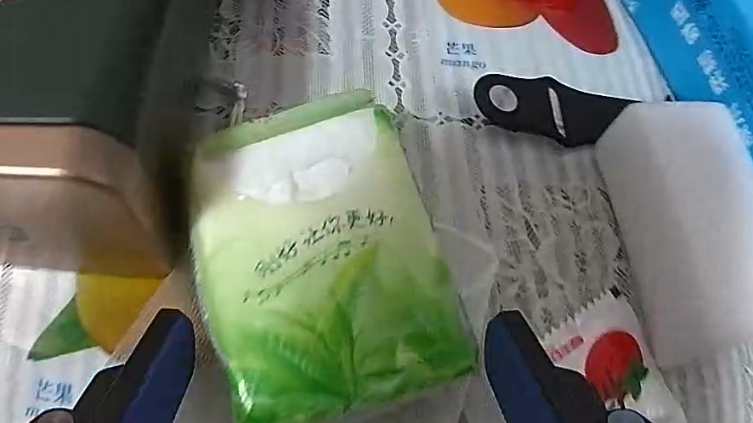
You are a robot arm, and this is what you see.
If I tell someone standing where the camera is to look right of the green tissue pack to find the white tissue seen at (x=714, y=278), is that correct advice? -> Yes
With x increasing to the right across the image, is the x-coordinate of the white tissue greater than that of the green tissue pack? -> Yes
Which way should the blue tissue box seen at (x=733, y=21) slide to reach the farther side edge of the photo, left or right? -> Left
